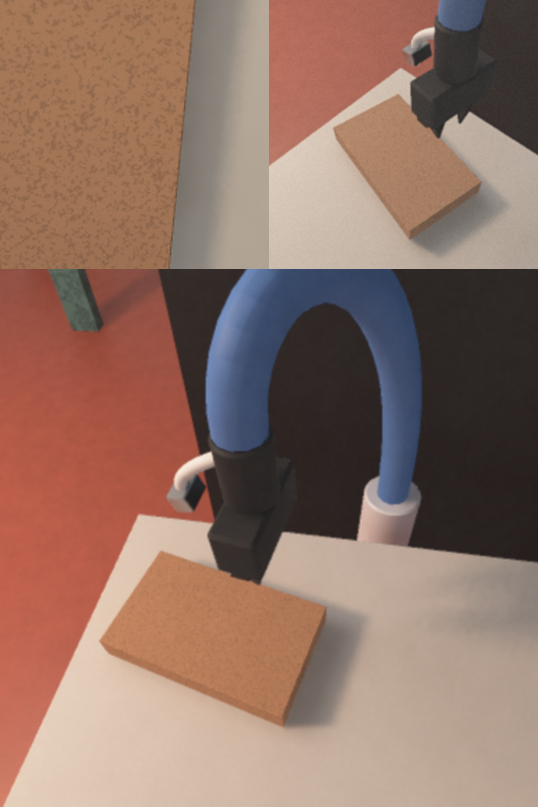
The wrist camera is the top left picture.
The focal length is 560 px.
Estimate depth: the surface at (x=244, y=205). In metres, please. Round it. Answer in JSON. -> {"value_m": 0.27}
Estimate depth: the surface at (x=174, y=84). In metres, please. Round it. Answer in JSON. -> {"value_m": 0.20}
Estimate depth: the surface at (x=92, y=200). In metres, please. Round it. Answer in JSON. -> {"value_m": 0.22}
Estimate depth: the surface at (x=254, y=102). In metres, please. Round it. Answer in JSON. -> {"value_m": 0.25}
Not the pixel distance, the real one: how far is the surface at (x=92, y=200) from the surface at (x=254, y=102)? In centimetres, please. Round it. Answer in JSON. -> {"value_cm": 9}
